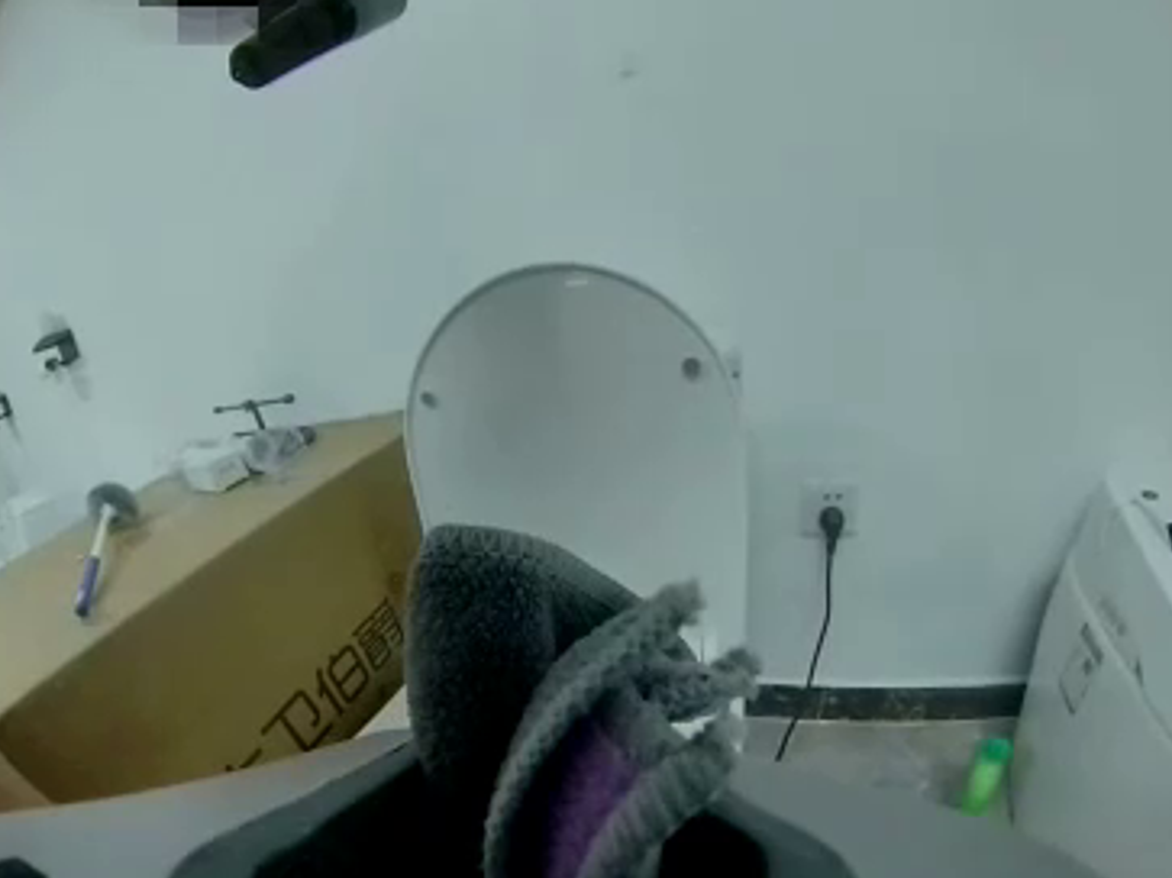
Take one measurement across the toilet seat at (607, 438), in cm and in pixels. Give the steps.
Physical span ≈ 34.9 cm
Edge pixels: (425, 353), (743, 503)
Span in pixels = √((743 − 425)² + (503 − 353)²) = 352 px
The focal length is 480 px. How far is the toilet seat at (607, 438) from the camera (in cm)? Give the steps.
Depth = focal length × physical span ÷ span in pixels = 480 × 34.9 ÷ 352 = 47.6 cm
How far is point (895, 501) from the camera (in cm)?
58.0
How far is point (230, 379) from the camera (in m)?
0.921
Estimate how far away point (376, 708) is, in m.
0.609
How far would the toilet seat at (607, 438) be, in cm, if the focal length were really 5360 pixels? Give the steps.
Depth = focal length × physical span ÷ span in pixels = 5360 × 34.9 ÷ 352 = 531.4 cm
